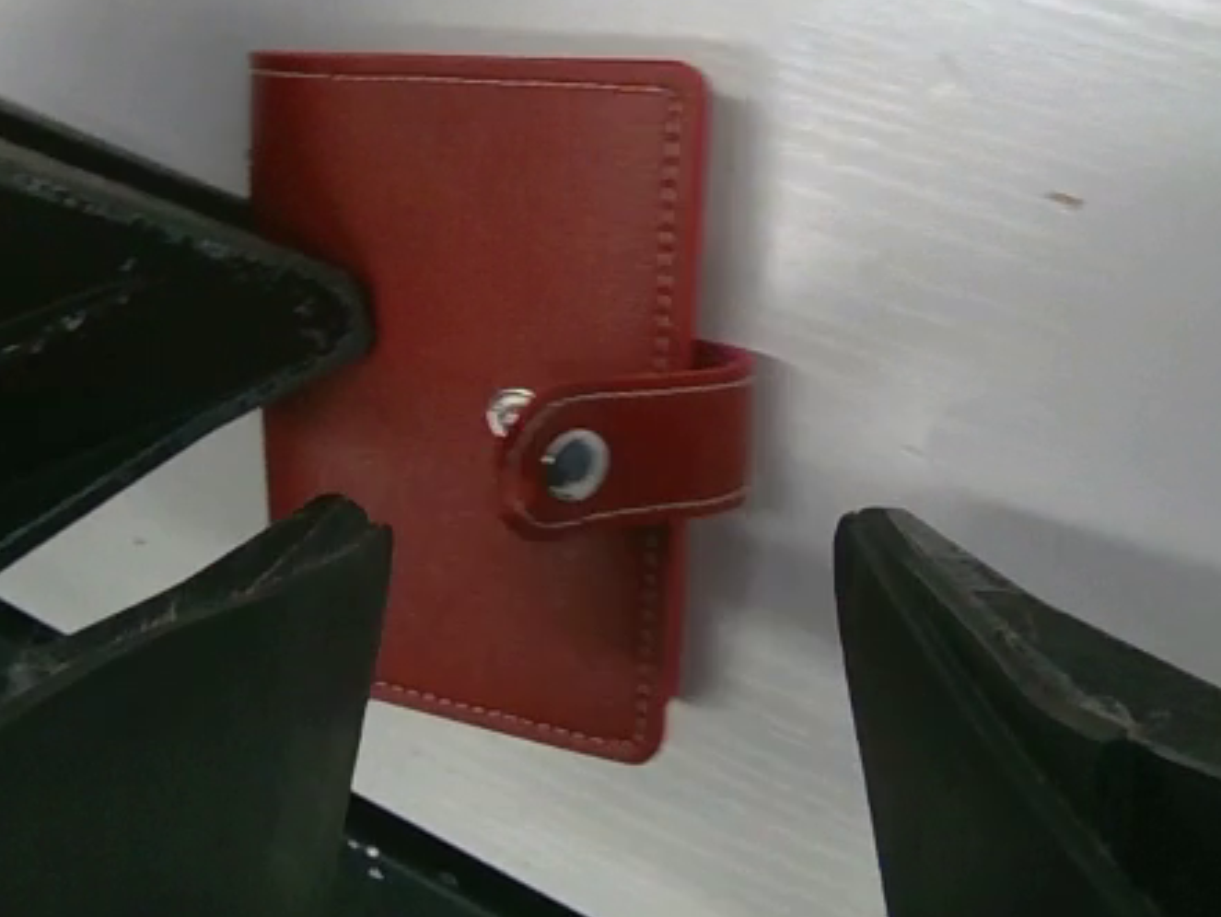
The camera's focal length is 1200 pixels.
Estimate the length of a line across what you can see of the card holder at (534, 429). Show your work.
Actual span ≈ 10.7 cm
Opposite edges: (501, 59), (501, 730)
Span in pixels = 730 - 59 = 671 px
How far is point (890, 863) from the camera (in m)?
0.12
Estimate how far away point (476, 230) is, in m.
0.18
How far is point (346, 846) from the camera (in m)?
0.23
